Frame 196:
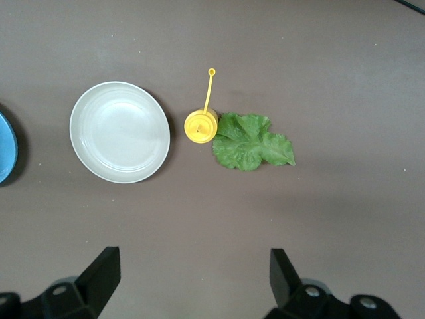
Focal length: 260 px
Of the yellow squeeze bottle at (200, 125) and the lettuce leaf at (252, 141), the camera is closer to the yellow squeeze bottle.
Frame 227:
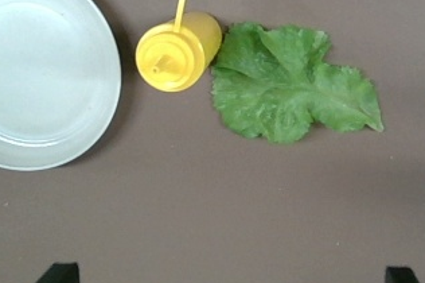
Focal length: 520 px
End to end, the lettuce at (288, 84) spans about 153 mm.
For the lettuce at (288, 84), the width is 104 mm.
